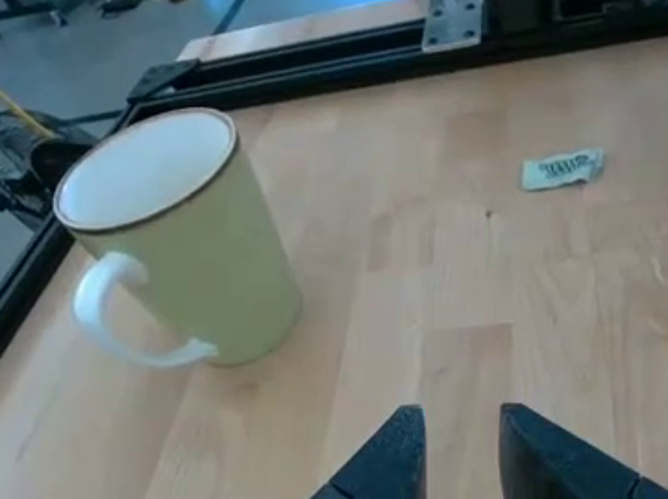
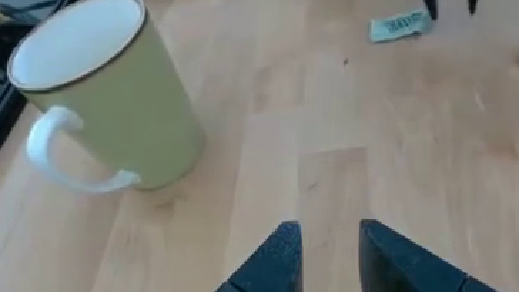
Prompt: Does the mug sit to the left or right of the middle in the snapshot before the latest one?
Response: Left.

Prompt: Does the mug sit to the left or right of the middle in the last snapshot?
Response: Left.

